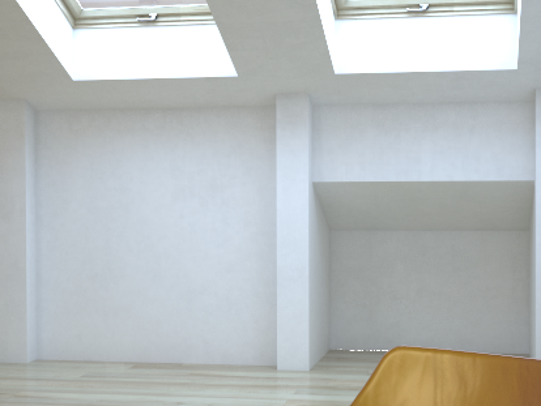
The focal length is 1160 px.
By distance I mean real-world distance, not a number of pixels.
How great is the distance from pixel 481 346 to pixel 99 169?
9.40 ft

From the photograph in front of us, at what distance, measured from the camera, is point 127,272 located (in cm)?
755

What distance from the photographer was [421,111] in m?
7.21

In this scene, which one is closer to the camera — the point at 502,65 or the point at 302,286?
the point at 502,65

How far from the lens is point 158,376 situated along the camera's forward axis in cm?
694

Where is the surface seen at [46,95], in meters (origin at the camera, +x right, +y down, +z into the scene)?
(-1.44, -0.69, 7.43)

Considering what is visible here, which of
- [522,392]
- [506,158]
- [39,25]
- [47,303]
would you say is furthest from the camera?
[47,303]

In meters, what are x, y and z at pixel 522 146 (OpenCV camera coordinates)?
(1.53, -0.34, 7.10)

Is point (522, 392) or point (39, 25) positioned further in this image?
point (39, 25)

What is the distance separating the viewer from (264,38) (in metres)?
6.56

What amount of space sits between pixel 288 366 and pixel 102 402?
151cm

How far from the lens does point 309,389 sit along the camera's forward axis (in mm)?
6472

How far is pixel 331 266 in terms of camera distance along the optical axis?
816 cm

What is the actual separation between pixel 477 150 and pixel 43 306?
299 centimetres

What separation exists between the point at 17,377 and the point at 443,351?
461 cm

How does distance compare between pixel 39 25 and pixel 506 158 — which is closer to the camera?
pixel 39 25

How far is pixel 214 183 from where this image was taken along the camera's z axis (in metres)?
7.44

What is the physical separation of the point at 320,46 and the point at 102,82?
1468 mm

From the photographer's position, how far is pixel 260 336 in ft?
24.3

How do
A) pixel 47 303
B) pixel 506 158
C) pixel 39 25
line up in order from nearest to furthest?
pixel 39 25
pixel 506 158
pixel 47 303

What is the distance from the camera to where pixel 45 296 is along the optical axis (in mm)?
7658

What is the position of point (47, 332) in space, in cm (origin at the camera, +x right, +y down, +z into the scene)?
(-148, 86, 766)

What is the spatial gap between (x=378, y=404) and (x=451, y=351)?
213 mm
